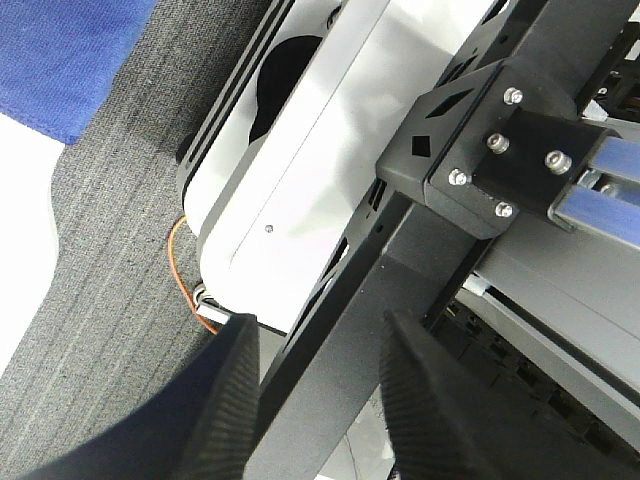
Estimate how far from the lens the point at (508, 430) is. (Unit: inches)

roughly 2.8 inches

What depth would a depth sensor at the camera report for the point at (622, 315), in inches?

roughly 10.6 inches

How much farther from the camera is the point at (203, 111) than the point at (318, 187), in inches?

roughly 21.1 inches

What distance is the point at (392, 122) from the camera at, in inches?

roughly 18.2 inches

How far does the camera sit from the point at (606, 41), in inches?

roughly 13.2 inches

Please compute the straight-line distance between the point at (622, 315) and the point at (606, 41). (Unit: inches)

roughly 7.4 inches

If you measured straight from the point at (508, 430) to the point at (469, 391) with a ruler, what would you get, in inches?

roughly 0.5 inches

